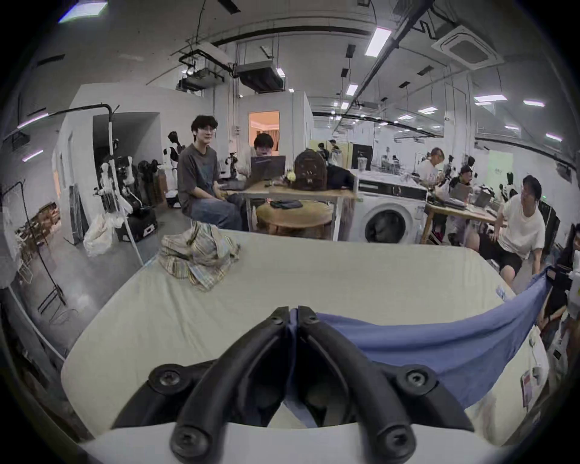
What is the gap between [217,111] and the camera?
4397 millimetres

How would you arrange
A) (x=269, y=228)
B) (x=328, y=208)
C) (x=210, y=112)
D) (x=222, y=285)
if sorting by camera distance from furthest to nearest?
(x=210, y=112)
(x=328, y=208)
(x=269, y=228)
(x=222, y=285)

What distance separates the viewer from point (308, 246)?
83.4cm

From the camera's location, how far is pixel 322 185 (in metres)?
1.136

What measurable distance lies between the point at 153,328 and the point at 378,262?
897 mm

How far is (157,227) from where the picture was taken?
2.260m

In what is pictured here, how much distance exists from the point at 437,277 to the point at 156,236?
2985 millimetres

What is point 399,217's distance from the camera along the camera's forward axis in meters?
1.165

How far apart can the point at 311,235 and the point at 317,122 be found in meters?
6.609

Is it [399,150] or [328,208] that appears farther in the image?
[399,150]

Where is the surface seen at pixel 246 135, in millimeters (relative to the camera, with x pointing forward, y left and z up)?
(5280, 1543, 3393)

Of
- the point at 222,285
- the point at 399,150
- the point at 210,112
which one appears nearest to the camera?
the point at 222,285

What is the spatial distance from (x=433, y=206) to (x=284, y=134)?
5408mm

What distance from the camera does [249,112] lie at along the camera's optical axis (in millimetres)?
4873

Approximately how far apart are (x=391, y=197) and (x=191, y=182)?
1.532 meters

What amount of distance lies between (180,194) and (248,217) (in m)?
0.652

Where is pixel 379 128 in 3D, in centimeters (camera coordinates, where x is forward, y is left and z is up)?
(574.7, -373.6, 436.9)

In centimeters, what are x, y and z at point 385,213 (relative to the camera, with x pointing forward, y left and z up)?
(116.3, -71.1, 14.6)

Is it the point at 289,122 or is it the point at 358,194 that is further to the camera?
the point at 289,122

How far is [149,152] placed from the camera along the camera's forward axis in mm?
3201

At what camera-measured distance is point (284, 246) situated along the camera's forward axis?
82.0 centimetres

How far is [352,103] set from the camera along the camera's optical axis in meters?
5.527

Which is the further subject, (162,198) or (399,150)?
(399,150)
